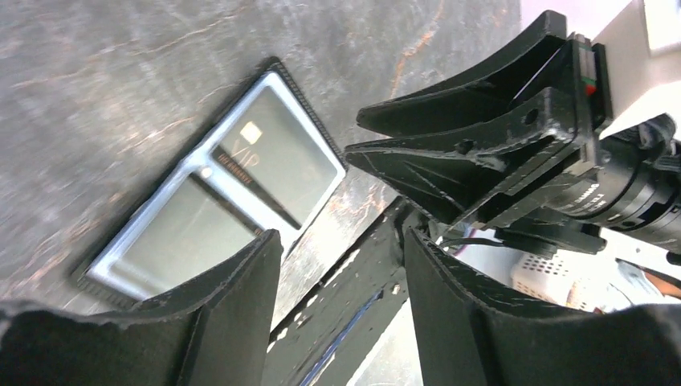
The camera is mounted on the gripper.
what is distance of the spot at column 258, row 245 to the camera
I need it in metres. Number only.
0.121
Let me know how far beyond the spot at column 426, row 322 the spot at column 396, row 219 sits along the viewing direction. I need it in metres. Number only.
0.235
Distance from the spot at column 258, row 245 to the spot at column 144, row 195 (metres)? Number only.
0.088
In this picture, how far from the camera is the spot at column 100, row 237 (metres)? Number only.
0.162
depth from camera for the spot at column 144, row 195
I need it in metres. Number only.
0.172
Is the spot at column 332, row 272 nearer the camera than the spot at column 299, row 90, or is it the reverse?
spot at column 299, row 90
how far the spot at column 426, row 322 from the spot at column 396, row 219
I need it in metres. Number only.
0.236
